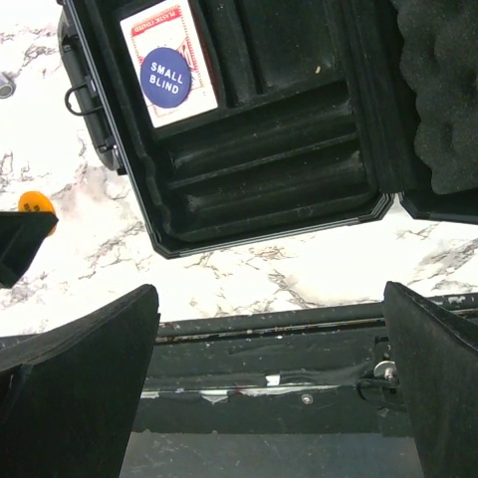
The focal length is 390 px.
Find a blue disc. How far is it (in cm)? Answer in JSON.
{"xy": [166, 77], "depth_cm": 32.6}
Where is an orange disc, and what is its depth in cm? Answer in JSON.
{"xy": [34, 201], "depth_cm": 38.6}
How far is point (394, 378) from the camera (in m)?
0.375
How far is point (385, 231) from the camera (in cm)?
34.2
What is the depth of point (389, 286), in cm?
14.1
